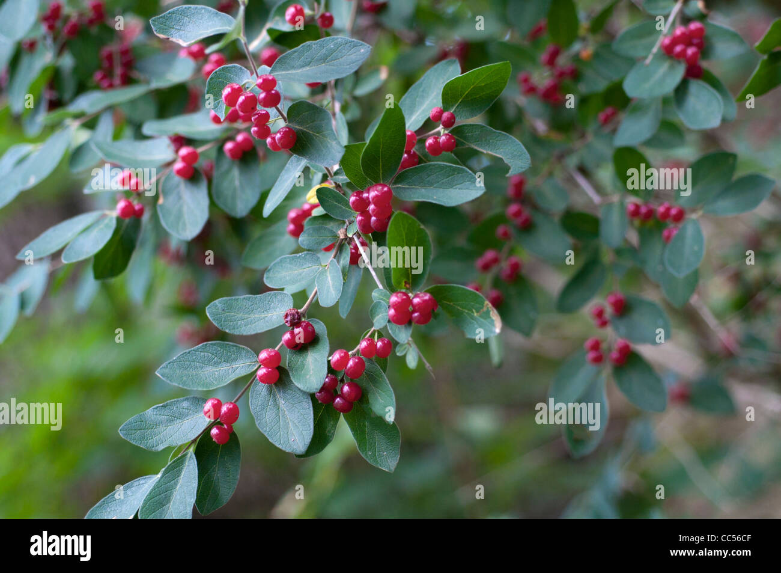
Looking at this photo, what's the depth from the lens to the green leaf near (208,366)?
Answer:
approx. 239 millimeters
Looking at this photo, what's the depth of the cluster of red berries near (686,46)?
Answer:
approx. 304 millimeters
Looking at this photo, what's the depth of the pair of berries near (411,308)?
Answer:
approx. 232 millimeters
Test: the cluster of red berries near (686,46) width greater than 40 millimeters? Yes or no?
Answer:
no
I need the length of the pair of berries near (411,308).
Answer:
approx. 16 millimeters
